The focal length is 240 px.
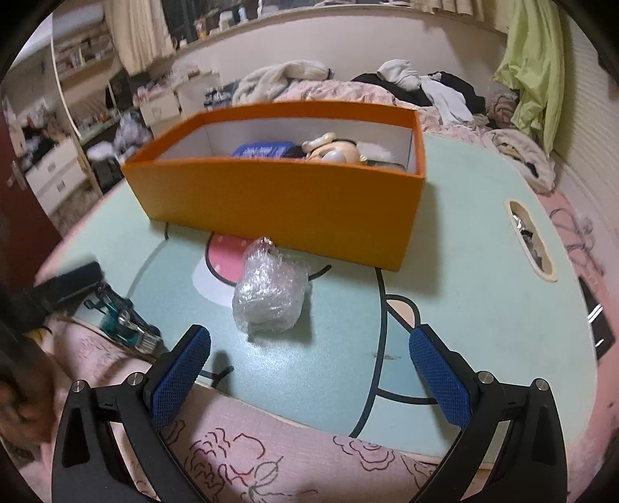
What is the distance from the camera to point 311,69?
100.0 cm

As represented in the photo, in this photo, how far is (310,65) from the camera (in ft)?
3.240

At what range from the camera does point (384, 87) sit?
825 mm

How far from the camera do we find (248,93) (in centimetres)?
102.9

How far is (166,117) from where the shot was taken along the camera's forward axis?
1.074 meters

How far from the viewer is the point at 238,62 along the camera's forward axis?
1058 millimetres

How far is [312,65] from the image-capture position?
0.987 meters

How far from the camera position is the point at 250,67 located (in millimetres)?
1074

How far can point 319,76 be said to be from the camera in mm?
1017
